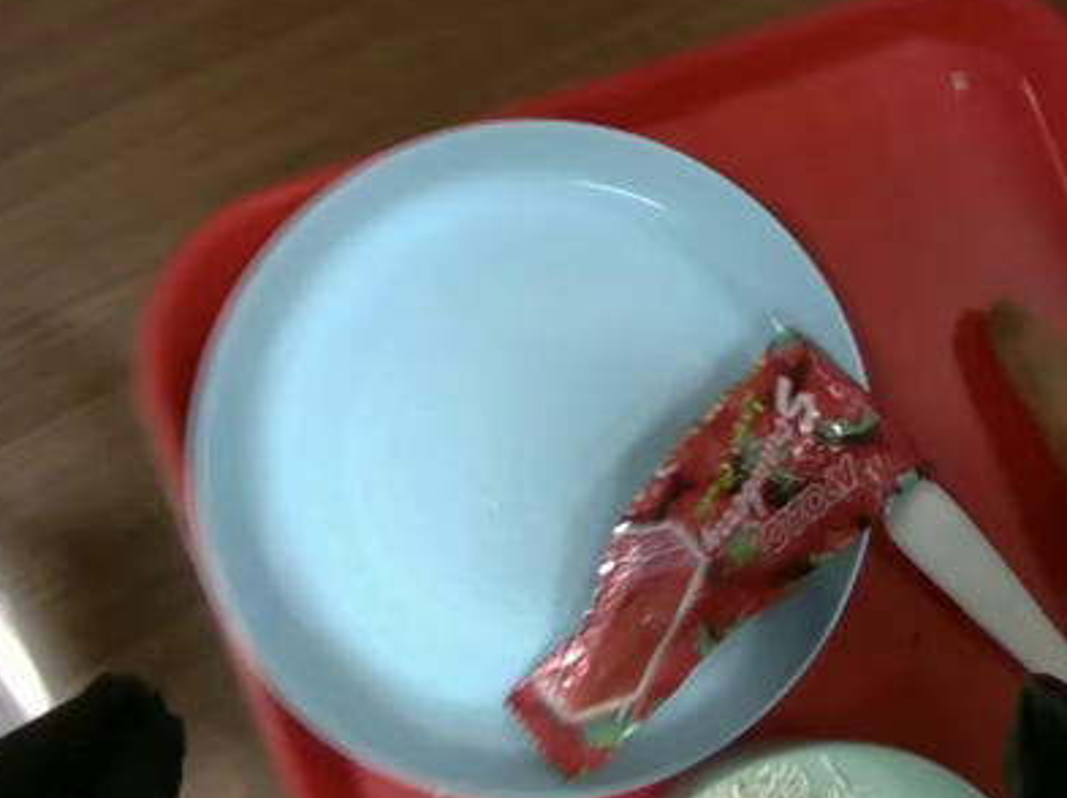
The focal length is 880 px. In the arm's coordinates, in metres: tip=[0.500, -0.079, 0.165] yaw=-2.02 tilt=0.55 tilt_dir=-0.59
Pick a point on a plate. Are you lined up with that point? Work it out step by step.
Plate: pixel (430, 381)
Going straight down, the gripper lands at: (536, 573)
Error right in the image ≈ -0.032 m
Error up in the image ≈ 0.055 m
Image right, in the arm's axes = (cos(yaw), sin(yaw)) = (cos(-2.02), sin(-2.02)) = (-0.434, -0.901)
Image up, in the arm's axes = (-sin(yaw), cos(yaw)) = (0.901, -0.434)
Move = error right × image right + error up × image up = -0.032 × (-0.434, -0.901) + 0.055 × (0.901, -0.434) = (0.063, 0.005) m
Target = tip + move = (0.500, -0.079) + (0.063, 0.005) = (0.563, -0.074) m
Length of the move = √(0.063² + 0.005²) = 0.063 m
Lined up (within 0.02 m)? 0.063 ≥ 0.02, so no
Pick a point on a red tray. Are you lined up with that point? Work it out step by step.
Red tray: pixel (946, 188)
Going straight down, the gripper lands at: (536, 573)
Error right in the image ≈ 0.129 m
Error up in the image ≈ 0.123 m
Image right, in the arm's axes = (cos(yaw), sin(yaw)) = (cos(-2.02), sin(-2.02)) = (-0.434, -0.901)
Image up, in the arm's axes = (-sin(yaw), cos(yaw)) = (0.901, -0.434)
Move = error right × image right + error up × image up = 0.129 × (-0.434, -0.901) + 0.123 × (0.901, -0.434) = (0.055, -0.170) m
Target = tip + move = (0.500, -0.079) + (0.055, -0.170) = (0.555, -0.249) m
Length of the move = √(0.055² + (-0.170)²) = 0.179 m
Lined up (within 0.02 m)? 0.179 ≥ 0.02, so no
